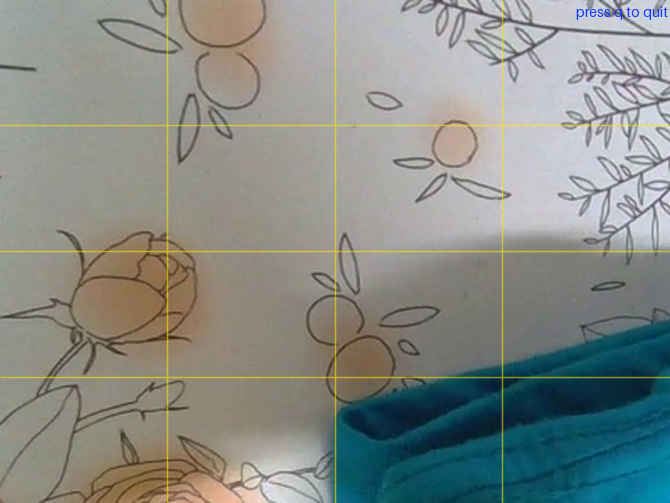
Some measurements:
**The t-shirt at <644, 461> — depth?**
The estimated depth of the t-shirt at <644, 461> from the camera is 10 cm.

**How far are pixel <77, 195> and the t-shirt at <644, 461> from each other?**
A straight line from pixel <77, 195> to the t-shirt at <644, 461> would be 10 cm long.

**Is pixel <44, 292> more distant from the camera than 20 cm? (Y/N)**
N

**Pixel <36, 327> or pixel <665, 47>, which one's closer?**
Comparing pixel <665, 47> with pixel <36, 327>, the nearer to the camera is pixel <36, 327>.

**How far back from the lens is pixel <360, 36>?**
The z-distance from the camera to pixel <360, 36> is 11 cm.

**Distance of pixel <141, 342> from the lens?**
From the viewpoint of this photo, pixel <141, 342> is 10 cm away.

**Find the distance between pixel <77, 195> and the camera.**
Pixel <77, 195> has a depth from the camera of 10 cm.

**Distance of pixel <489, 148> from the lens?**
Looking through the camera, pixel <489, 148> is about 12 cm away.

